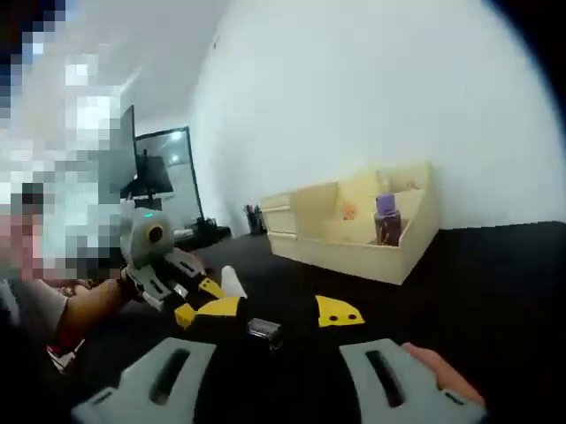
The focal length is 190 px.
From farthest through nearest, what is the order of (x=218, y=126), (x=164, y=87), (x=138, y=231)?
(x=164, y=87), (x=218, y=126), (x=138, y=231)

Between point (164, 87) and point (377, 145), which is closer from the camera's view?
point (377, 145)

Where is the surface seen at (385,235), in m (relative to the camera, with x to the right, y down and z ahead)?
(0.139, 0.033, 0.221)

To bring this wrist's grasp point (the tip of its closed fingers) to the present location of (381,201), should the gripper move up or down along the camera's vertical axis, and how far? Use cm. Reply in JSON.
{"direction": "up", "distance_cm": 6.8}

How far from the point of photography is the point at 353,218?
13.78 inches

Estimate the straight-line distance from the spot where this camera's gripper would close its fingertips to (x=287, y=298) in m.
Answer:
0.136

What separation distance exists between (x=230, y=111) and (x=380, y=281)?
1.152 m

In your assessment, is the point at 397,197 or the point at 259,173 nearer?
the point at 397,197

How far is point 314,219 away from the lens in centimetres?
38.7

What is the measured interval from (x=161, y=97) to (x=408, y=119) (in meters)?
2.422

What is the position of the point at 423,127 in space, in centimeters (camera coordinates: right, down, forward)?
(28.9, -17.0, 26.9)

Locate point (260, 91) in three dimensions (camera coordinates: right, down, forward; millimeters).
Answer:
(-91, -531, 701)

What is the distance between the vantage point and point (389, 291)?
0.601 ft

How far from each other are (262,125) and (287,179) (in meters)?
0.282

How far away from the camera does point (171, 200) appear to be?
7.554 feet

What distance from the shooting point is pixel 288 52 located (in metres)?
0.497

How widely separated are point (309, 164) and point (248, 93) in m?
0.540

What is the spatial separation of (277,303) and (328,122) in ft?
1.536

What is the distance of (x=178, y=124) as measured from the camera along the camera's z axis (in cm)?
225.0

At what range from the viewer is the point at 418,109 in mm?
261

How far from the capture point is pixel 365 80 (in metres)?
0.334

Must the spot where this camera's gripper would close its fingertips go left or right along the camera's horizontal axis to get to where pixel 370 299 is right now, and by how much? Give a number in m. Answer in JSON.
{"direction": "right", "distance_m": 0.094}

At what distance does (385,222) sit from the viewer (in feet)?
0.718

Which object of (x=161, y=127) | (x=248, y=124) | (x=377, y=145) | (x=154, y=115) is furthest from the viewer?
(x=161, y=127)

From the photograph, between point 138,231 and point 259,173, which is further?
point 259,173

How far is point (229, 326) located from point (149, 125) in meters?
2.923

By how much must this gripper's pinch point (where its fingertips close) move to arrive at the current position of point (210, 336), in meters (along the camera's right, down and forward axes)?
(-0.040, -0.004, -0.069)
